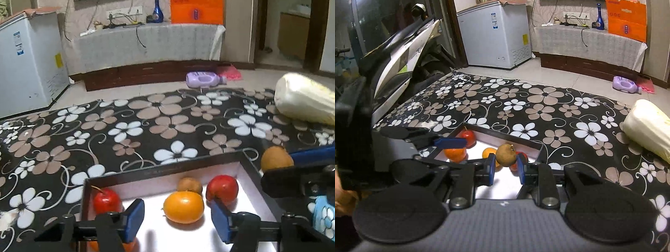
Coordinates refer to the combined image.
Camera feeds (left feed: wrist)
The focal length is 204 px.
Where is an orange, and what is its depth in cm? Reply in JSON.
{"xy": [183, 207], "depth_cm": 18.0}
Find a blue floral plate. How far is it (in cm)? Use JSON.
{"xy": [328, 222], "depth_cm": 17.3}
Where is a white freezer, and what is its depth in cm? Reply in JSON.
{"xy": [16, 61], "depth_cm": 109.3}
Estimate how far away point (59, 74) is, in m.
1.57
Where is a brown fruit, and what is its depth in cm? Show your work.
Location: (189, 185)
Edges: (177, 183), (202, 187)
Apparent span = sqrt((202 - 177)**2 + (187 - 183)**2) = 25 px
Physical span ~ 2.6 cm
Distance from the camera = focal length * physical span / apparent span = 204 * 2.6 / 25 = 21.2 cm
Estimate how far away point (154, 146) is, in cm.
29.8
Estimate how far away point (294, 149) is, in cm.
28.3
